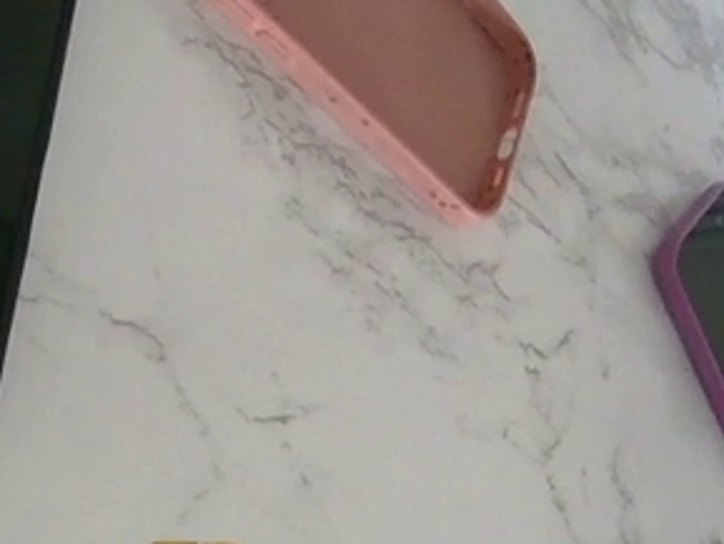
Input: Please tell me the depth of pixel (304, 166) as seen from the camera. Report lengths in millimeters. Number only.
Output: 258
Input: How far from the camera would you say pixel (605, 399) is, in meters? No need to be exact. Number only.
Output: 0.34
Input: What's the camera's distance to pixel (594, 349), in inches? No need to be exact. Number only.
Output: 13
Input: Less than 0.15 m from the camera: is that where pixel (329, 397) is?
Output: No.
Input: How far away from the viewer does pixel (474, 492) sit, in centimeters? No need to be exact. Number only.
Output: 28
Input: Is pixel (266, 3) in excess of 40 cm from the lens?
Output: No.
